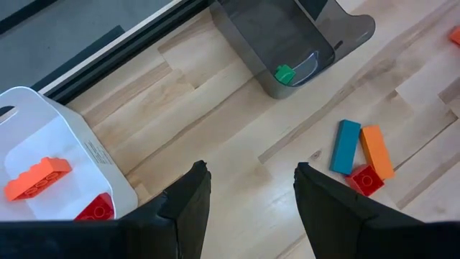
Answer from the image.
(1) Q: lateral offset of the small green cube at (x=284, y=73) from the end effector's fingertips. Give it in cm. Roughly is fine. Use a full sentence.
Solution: With respect to the gripper tips, the lateral displacement of the small green cube at (x=284, y=73) is 6 cm right.
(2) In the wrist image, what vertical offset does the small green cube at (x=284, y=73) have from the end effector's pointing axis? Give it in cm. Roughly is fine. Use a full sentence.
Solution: On the wrist cam picture, the small green cube at (x=284, y=73) is away from where the fingers aim, vertically, by 2 cm up.
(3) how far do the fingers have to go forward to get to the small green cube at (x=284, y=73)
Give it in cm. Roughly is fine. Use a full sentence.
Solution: Along the gripper's pointing direction, the small green cube at (x=284, y=73) lies ahead of the fingertips by 22 cm.
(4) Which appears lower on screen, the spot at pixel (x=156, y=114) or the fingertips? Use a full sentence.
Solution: The fingertips are lower in the photo.
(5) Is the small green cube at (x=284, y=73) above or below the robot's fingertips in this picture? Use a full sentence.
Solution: The small green cube at (x=284, y=73) appears above the robot's fingertips in the picture.
